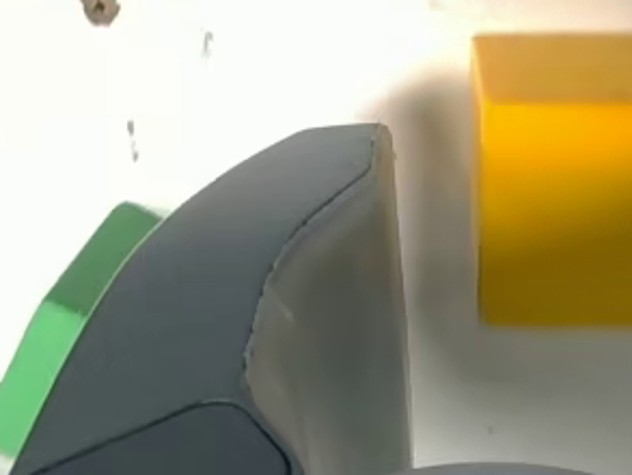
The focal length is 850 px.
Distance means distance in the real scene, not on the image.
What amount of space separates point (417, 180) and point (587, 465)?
0.087 meters

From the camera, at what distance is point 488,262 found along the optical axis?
5.21 inches

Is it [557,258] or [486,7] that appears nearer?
[557,258]

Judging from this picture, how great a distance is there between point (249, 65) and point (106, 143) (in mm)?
36

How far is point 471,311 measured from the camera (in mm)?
186

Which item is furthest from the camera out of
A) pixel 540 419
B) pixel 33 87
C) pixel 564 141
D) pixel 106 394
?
pixel 540 419

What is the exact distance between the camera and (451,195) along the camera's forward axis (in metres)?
0.173

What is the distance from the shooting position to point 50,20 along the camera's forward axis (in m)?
0.167

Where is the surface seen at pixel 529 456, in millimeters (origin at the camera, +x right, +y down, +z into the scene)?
(52, 54, 204)

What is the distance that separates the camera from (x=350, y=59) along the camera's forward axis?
0.162 m

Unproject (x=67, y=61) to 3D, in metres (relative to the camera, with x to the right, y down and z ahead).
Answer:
(-0.049, -0.035, 0.171)

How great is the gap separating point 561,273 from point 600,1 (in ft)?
0.178

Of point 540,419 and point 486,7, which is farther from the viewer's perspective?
point 540,419

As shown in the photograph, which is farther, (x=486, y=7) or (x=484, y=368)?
(x=484, y=368)

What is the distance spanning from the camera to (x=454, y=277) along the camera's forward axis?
18.3cm

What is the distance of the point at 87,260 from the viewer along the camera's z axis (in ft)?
0.551

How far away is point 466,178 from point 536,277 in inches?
1.69

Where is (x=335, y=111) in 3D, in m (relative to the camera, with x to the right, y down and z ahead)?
(0.004, -0.025, 0.168)

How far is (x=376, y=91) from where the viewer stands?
0.540ft

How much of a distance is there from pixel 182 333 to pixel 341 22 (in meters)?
0.091

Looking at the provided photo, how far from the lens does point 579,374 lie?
0.625 ft

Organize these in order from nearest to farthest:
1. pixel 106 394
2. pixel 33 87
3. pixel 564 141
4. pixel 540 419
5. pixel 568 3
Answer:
pixel 106 394, pixel 564 141, pixel 568 3, pixel 33 87, pixel 540 419
